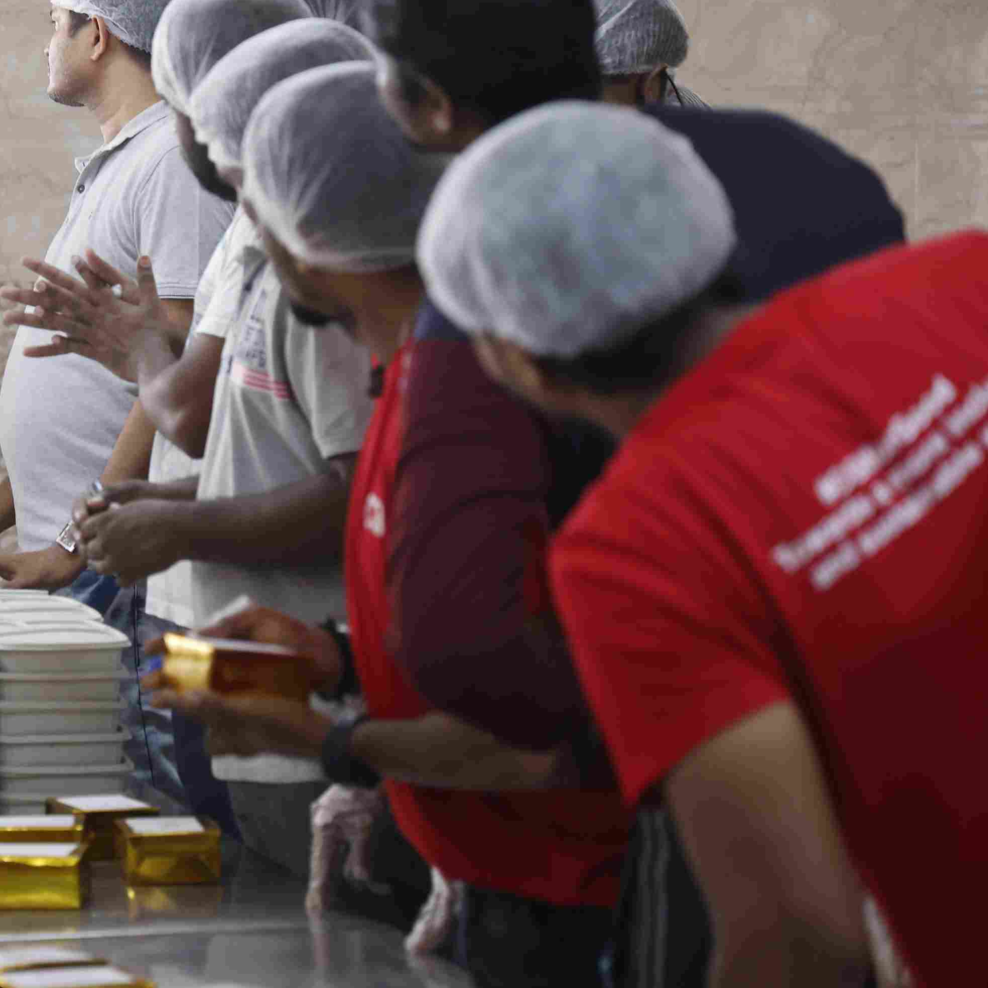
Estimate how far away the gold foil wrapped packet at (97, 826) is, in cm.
398.9
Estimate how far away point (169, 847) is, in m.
3.924
